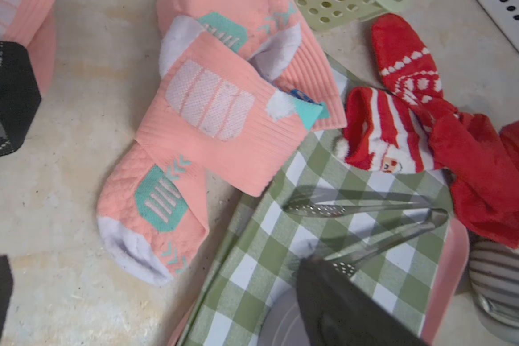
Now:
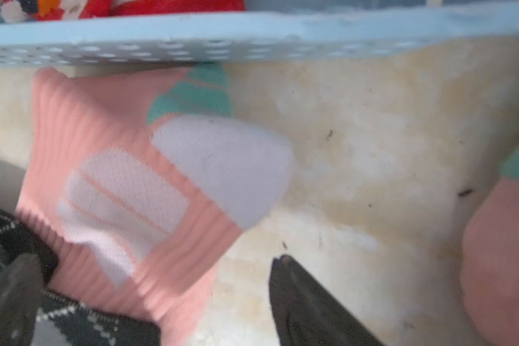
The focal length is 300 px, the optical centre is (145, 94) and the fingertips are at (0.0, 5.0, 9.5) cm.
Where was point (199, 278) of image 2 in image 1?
[44, 19]
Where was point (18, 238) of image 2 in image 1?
out of view
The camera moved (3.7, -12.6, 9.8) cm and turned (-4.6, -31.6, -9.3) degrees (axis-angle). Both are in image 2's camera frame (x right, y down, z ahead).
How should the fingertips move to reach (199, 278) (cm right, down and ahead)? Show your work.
Match in image 1: (44, 19)
Lens distortion: small
Corrected for the turn = (44, 19) rotated by (4.6, 31.6, 9.3) degrees = (229, -8)
Disparity in y = -8 - 278 = -286 px
Pixels from centre = -8 - 94 = -102 px
Depth = (focal length * move down - pixels from centre * move ahead) / disparity = (300 * (-12.6) - (-102) * 9.8) / (-286) = (-3780 - (-999.6)) / (-286) = -2780.4 / (-286) = 9.7 cm
Right of the camera: about 1.7 cm
Down from the camera: about 5.6 cm
Offset = (right, down, depth) - fingertips = (1.7, 5.6, 9.7) - (0.0, 5.0, 9.5) = (1.7, 0.6, 0.2) cm
Between the fingers? yes
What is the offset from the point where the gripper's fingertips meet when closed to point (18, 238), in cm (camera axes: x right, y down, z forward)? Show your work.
Match in image 1: out of view, so can't triangulate
Depth by eye: about 13.6 cm
Right of the camera: about -5.7 cm
Down from the camera: about 6.1 cm
Offset = (right, down, depth) - fingertips = (-5.7, 6.1, 13.6) - (0.0, 5.0, 9.5) = (-5.7, 1.1, 4.1) cm
Between the fingers? no
